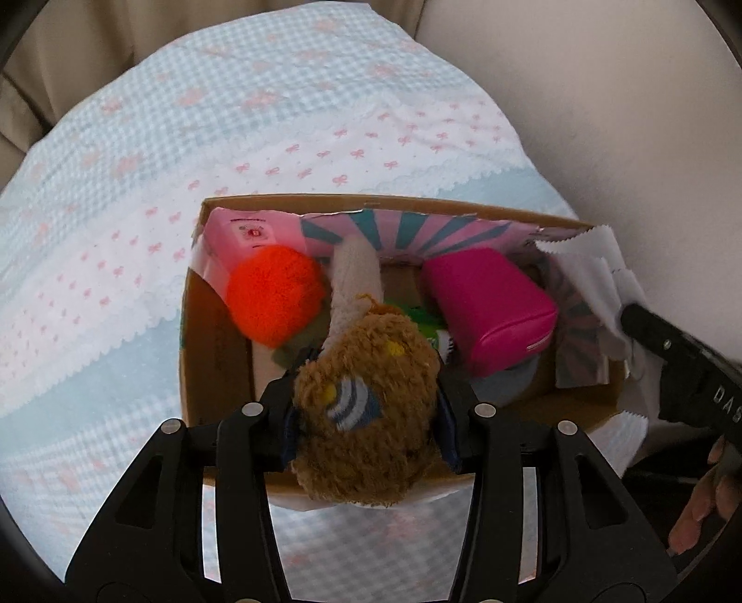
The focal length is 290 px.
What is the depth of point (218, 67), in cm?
30.3
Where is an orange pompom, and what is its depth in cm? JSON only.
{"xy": [274, 302], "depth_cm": 17.7}
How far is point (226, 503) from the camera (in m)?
0.041
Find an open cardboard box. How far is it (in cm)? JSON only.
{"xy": [215, 352], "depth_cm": 16.6}
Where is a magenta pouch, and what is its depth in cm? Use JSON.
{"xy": [491, 305], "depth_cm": 15.6}
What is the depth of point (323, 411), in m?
0.081
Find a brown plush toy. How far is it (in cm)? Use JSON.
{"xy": [366, 417], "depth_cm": 8.1}
